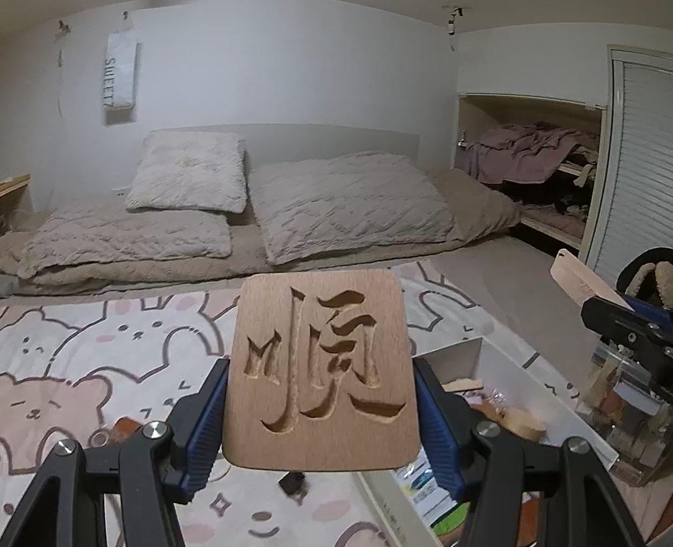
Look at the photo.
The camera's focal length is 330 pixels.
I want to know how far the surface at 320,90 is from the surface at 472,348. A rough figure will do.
113 centimetres.

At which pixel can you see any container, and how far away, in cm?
455,355, 49 centimetres

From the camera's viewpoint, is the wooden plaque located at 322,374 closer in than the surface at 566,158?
Yep.

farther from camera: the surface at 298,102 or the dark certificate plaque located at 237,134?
I can't spot any dark certificate plaque.

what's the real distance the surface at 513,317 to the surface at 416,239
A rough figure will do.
43 centimetres.

